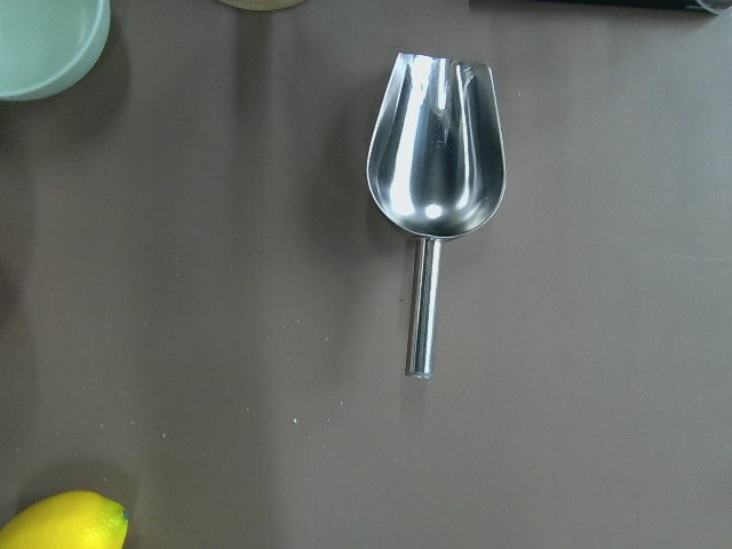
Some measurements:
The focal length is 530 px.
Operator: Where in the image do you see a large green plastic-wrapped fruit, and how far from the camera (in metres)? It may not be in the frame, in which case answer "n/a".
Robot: n/a
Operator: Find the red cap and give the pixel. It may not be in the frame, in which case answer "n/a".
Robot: n/a
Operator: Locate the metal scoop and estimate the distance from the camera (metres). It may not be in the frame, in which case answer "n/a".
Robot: (435, 160), 0.378 metres
